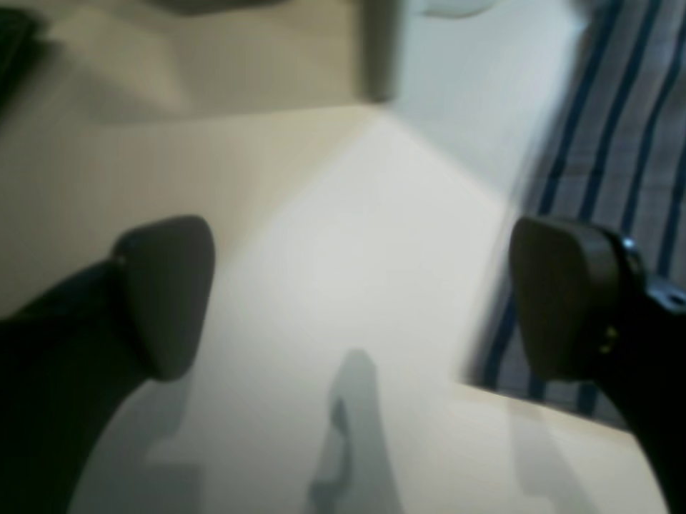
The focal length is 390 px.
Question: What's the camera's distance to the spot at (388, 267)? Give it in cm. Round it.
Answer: 25 centimetres.

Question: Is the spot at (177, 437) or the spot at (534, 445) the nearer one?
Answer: The spot at (534, 445).

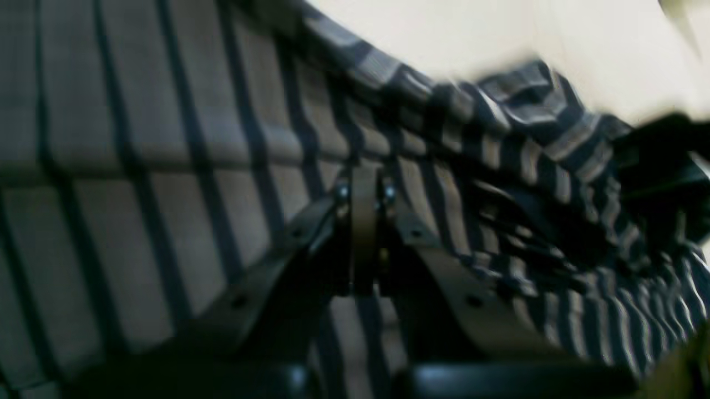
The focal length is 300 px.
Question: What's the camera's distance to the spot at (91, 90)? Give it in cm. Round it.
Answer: 13 centimetres.

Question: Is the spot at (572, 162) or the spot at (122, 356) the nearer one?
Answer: The spot at (122, 356).

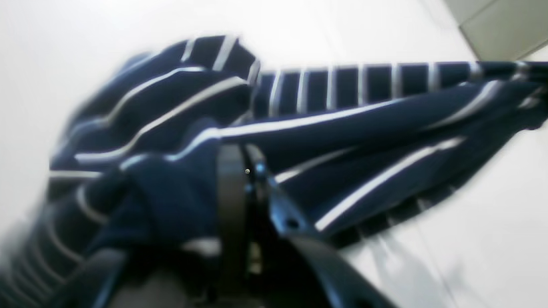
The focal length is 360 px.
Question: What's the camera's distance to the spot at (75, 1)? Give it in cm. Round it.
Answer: 34 centimetres.

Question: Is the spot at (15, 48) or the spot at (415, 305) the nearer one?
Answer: The spot at (15, 48).

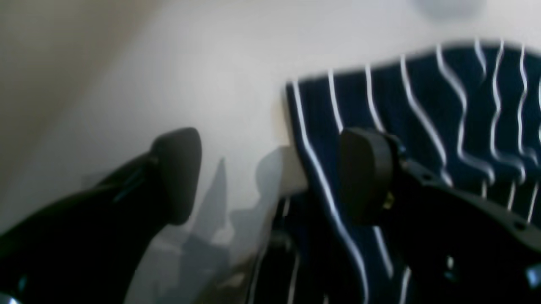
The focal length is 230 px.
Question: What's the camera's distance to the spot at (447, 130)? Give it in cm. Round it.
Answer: 17 centimetres.

